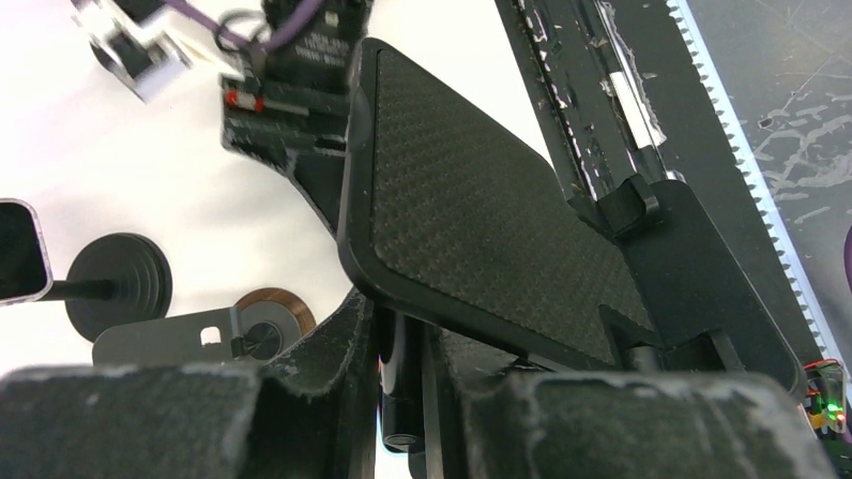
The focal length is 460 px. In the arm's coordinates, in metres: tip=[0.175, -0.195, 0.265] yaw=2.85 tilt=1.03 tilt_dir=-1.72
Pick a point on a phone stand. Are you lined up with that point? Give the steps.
Phone stand: pixel (115, 290)
Going straight down, the gripper lands at: (473, 281)
Offset right in the image ≈ -0.341 m
Offset up in the image ≈ -0.005 m
Image right, in the arm's axes = (cos(yaw), sin(yaw)) = (cos(2.85), sin(2.85)) = (-0.958, 0.287)
Image up, in the arm's axes = (-sin(yaw), cos(yaw)) = (-0.287, -0.958)
Move = offset right × image right + offset up × image up = -0.341 × (-0.958, 0.287) + (-0.005) × (-0.287, -0.958) = (0.328, -0.093) m
New position = tip + move = (0.175, -0.195) + (0.328, -0.093) = (0.503, -0.288) m
Length of the move = √(0.328² + (-0.093)²) = 0.341 m
Lined up (within 0.02 m)? 0.341 ≥ 0.02, so no
